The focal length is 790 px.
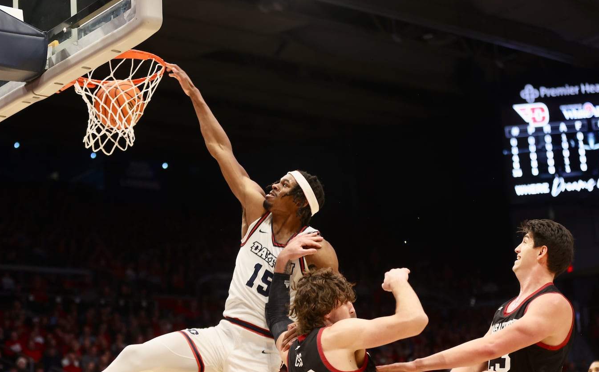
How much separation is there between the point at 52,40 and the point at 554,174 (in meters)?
10.3

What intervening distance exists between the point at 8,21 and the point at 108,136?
1438mm

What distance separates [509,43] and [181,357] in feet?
41.1

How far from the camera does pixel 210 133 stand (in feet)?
17.4

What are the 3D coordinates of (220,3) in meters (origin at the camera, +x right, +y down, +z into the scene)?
(-1.36, -3.15, 13.61)

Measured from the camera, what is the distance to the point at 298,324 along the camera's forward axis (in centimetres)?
393

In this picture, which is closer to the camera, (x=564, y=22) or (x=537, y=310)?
(x=537, y=310)

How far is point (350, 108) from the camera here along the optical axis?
19.2 metres

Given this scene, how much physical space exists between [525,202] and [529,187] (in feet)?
0.91

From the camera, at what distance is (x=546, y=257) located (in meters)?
4.18

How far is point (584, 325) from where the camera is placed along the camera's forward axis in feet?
57.8

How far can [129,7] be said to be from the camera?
3.85m

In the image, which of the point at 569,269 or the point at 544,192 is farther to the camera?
the point at 569,269

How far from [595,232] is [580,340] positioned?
96.3 inches

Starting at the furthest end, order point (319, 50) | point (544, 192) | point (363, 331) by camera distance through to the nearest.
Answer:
point (319, 50) > point (544, 192) > point (363, 331)

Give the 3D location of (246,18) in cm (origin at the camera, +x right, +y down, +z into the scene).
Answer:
(-97, -307, 1449)

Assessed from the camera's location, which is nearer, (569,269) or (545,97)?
(545,97)

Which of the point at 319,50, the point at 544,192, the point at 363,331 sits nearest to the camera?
the point at 363,331

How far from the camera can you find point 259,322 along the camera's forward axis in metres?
4.94

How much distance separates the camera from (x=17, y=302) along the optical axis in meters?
14.4

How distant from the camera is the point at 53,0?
4.46 m

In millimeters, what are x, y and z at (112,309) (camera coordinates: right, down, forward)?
(-3748, 2480, 15841)

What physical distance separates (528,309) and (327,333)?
106 centimetres
